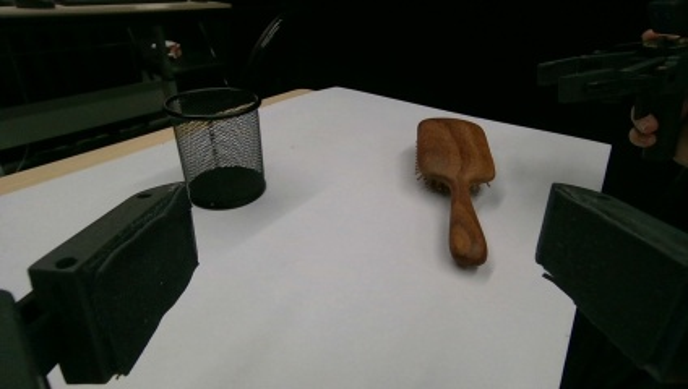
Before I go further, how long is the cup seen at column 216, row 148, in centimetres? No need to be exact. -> 13 centimetres.
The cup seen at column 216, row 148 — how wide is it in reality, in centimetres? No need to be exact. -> 8 centimetres.
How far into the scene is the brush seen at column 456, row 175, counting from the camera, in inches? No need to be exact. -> 14 inches.
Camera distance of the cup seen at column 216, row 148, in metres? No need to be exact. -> 0.32 metres.
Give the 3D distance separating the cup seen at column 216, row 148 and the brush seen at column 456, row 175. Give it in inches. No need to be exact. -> 9 inches.
